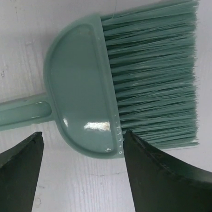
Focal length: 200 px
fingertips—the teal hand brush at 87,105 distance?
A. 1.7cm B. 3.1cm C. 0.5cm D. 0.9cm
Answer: B. 3.1cm
